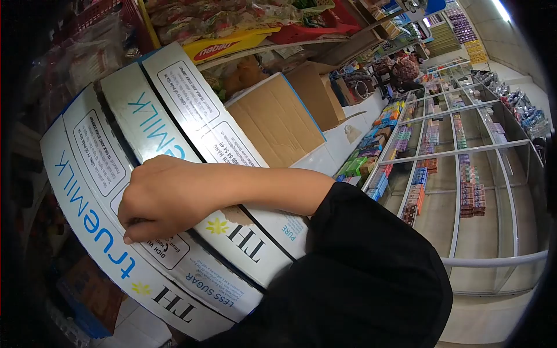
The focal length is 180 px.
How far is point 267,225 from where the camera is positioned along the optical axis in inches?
9.69

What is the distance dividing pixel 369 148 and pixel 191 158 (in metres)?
1.776

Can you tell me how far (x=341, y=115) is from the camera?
40.32 inches

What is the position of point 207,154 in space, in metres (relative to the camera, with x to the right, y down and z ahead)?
(-0.094, -0.025, 0.205)

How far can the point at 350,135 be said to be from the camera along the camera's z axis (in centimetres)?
195.8

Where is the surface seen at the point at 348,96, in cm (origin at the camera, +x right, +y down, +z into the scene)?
(38.8, -48.1, 97.1)

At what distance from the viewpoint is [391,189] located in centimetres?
156.9

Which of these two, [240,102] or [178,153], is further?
[240,102]

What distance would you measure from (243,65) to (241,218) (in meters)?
0.695

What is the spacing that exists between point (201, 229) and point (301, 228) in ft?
0.505

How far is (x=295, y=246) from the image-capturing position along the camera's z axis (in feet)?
0.889

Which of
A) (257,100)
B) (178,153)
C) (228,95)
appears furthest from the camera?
(228,95)

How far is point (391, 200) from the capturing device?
145.2 cm

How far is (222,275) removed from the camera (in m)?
0.194

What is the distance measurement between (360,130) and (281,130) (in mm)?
1796

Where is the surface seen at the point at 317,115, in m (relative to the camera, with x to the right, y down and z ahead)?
(0.135, -0.247, 0.716)

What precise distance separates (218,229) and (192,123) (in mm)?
134

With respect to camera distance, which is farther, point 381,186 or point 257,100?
point 381,186

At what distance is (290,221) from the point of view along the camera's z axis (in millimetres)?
267

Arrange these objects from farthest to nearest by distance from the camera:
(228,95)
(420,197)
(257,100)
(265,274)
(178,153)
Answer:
(420,197)
(228,95)
(257,100)
(265,274)
(178,153)

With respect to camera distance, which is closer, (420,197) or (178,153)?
(178,153)

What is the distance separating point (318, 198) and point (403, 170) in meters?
1.991

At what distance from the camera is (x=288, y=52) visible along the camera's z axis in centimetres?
80.0
